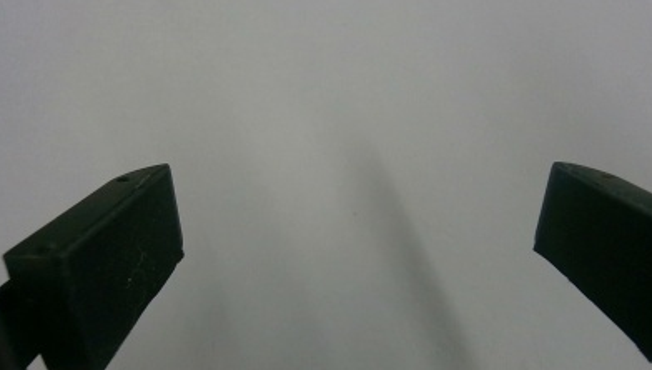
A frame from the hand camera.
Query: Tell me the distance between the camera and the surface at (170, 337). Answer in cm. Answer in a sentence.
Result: Its depth is about 16.5 cm.
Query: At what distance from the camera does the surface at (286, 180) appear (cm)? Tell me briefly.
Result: Roughly 17.7 cm from the viewpoint.
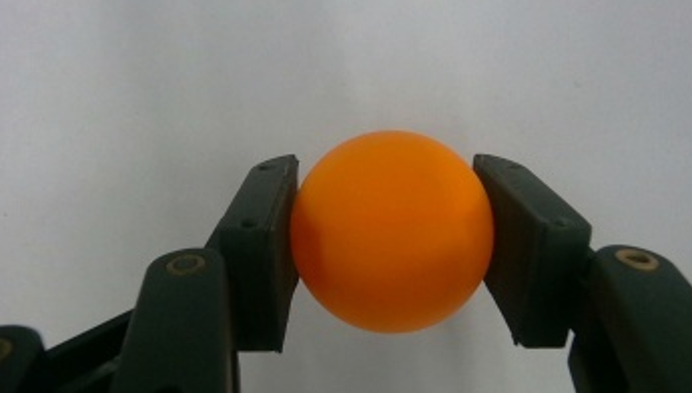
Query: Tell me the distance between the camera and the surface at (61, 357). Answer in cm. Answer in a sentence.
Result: Its depth is about 6.3 cm.
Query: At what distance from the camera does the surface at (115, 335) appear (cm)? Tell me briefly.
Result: Roughly 7.0 cm from the viewpoint.
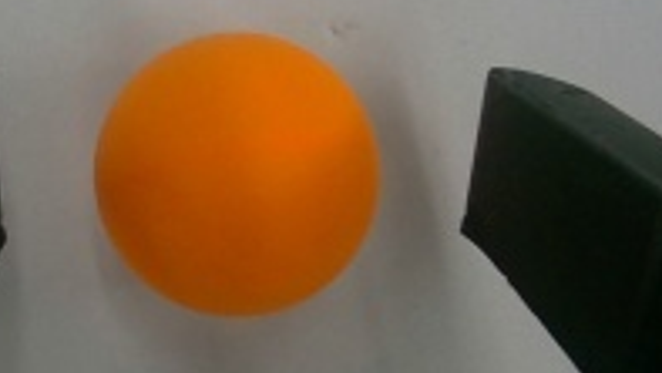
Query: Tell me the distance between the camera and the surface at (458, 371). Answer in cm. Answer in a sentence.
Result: Its depth is about 13.1 cm.
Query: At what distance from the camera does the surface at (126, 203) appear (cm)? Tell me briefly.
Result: Roughly 9.5 cm from the viewpoint.
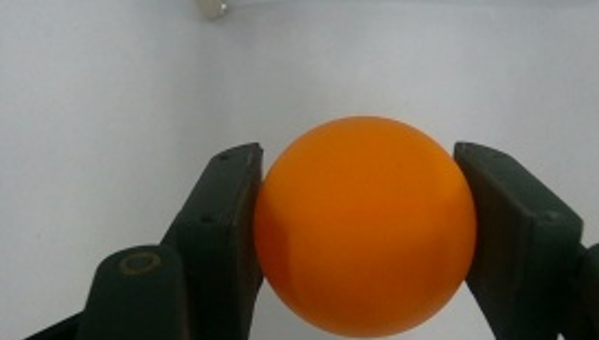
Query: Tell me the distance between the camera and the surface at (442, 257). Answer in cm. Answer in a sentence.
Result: Its depth is about 8.3 cm.
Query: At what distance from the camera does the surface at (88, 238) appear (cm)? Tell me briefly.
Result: Roughly 22.5 cm from the viewpoint.
